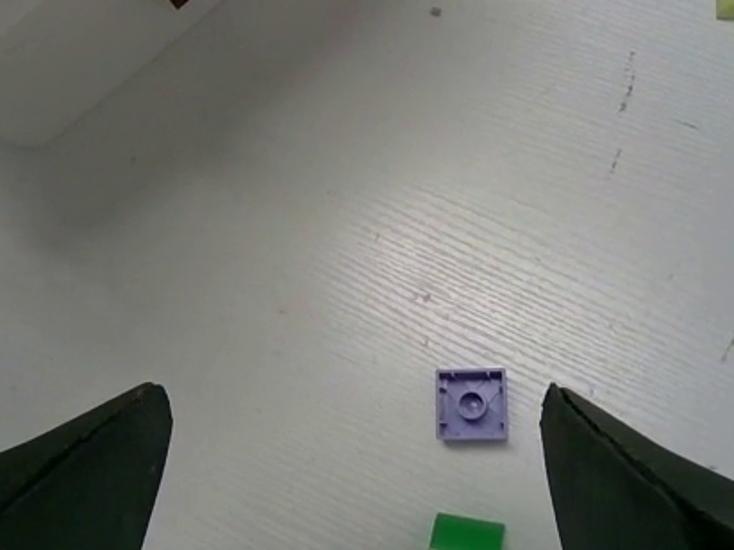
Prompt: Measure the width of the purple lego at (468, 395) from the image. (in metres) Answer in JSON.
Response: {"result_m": 0.032}

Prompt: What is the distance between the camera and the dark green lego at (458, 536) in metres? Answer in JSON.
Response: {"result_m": 0.316}

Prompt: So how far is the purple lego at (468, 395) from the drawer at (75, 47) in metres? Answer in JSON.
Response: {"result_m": 0.275}

